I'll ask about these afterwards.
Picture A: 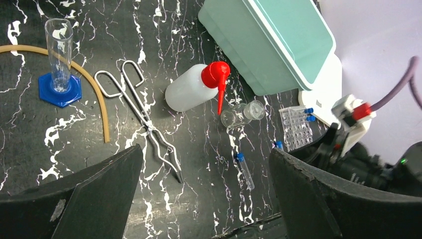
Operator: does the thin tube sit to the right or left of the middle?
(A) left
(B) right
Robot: (A)
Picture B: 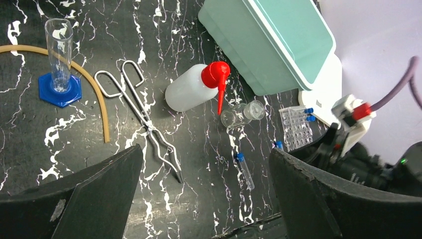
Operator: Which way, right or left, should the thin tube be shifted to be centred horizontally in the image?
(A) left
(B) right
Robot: (B)
